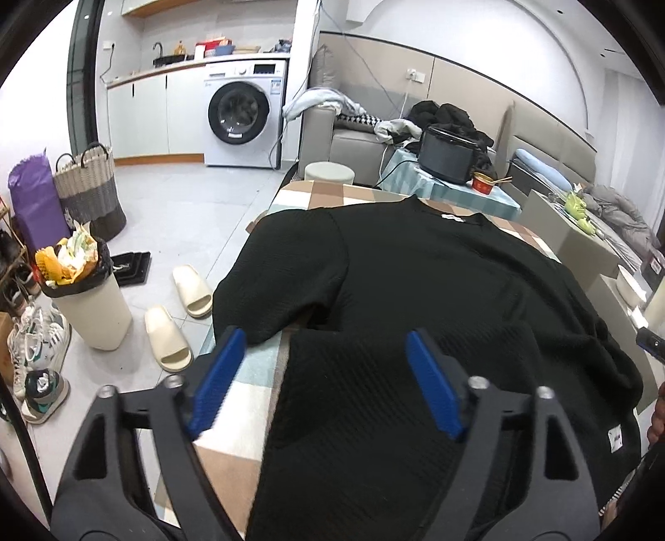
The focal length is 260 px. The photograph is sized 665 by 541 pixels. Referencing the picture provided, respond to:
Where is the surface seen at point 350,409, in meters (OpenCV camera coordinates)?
(0.022, 0.117, 0.182)

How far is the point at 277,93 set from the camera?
162.7 cm

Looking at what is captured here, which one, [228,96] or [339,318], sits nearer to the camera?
[339,318]

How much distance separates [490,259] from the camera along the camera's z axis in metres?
0.43

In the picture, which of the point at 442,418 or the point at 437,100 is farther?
the point at 437,100

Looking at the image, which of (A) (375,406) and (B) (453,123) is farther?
(B) (453,123)

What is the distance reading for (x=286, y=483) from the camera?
130mm

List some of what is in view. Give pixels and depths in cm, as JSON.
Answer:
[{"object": "washing machine", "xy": [239, 118], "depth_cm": 177.6}, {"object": "sofa", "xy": [353, 143], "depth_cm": 162.1}]

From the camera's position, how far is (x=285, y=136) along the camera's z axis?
1.79 m

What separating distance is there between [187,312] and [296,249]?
719 millimetres

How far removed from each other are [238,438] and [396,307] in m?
0.23

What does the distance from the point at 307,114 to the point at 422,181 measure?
961 mm

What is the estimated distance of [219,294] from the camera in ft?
0.89

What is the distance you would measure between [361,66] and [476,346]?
2633 mm

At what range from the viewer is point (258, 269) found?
1.033 feet

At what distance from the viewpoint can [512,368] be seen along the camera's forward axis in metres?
0.23

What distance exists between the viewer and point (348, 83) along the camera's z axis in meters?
2.02

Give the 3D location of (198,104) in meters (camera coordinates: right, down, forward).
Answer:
(-1.074, -1.368, 1.732)
